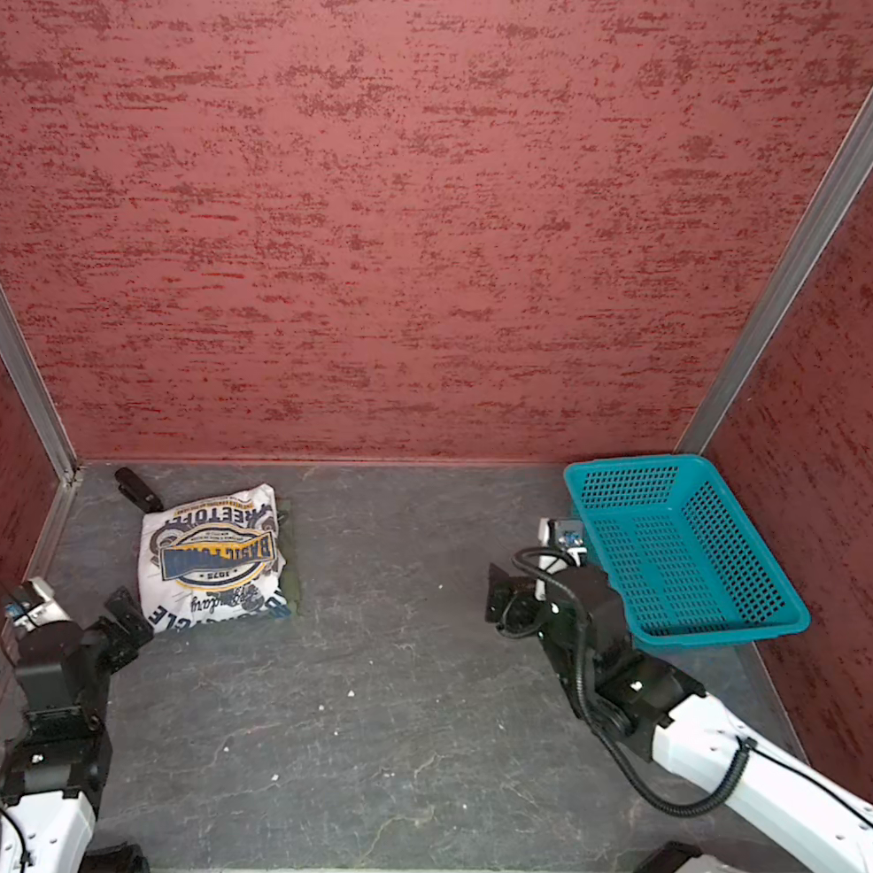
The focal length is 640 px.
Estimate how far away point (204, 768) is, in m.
0.870
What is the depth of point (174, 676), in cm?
95.7
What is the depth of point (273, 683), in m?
0.954
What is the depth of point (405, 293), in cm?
98.7
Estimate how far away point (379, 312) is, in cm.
101.3
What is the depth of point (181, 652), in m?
0.984
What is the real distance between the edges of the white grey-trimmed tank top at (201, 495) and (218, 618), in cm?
22.3
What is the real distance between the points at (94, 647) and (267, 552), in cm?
35.0
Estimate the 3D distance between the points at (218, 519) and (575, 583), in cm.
62.1
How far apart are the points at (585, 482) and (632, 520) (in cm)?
12.4
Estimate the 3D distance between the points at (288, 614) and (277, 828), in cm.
31.2
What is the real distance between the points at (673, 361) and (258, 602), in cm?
80.9
